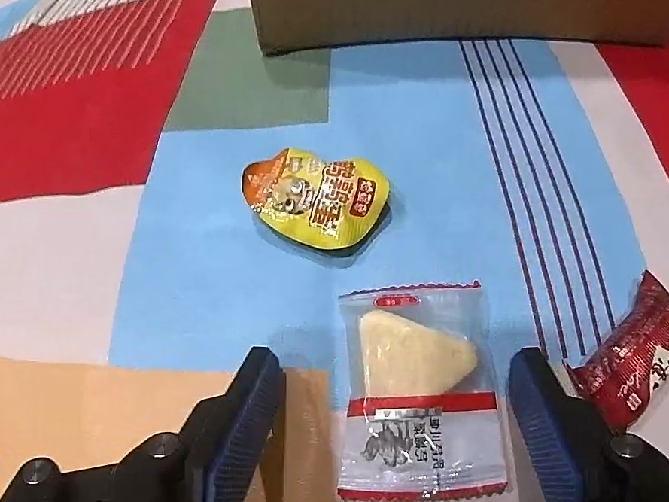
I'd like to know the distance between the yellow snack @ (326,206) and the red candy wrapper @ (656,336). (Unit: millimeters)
106

